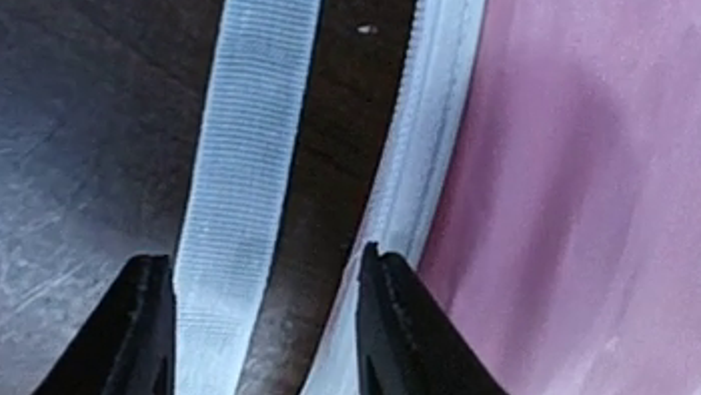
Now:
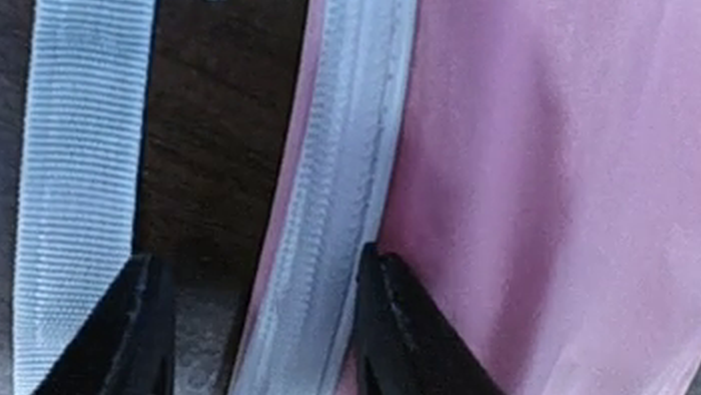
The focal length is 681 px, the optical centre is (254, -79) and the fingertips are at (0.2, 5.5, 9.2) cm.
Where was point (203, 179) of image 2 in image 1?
[348, 179]
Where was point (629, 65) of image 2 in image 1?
[676, 91]
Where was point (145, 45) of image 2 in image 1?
[306, 58]
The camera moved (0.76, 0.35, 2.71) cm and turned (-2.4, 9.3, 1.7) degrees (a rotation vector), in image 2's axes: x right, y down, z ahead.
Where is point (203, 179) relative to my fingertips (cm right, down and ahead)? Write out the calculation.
In image 1: (348, 179)
Lens distortion: too large to triangulate
Estimated depth ≈ 10.9 cm
Right of the camera ≈ -0.9 cm
Down from the camera ≈ 4.3 cm
Offset = (right, down, depth) - fingertips = (-0.9, 4.3, 10.9) - (0.2, 5.5, 9.2) = (-1.1, -1.2, 1.7) cm
Between the fingers? no
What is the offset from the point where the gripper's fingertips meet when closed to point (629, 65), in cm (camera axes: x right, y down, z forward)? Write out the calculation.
In image 1: (676, 91)
Lens distortion: too large to triangulate
Estimated depth ≈ 13.0 cm
Right of the camera ≈ 8.2 cm
Down from the camera ≈ 3.1 cm
Offset = (right, down, depth) - fingertips = (8.2, 3.1, 13.0) - (0.2, 5.5, 9.2) = (8.0, -2.4, 3.8) cm
Between the fingers? no
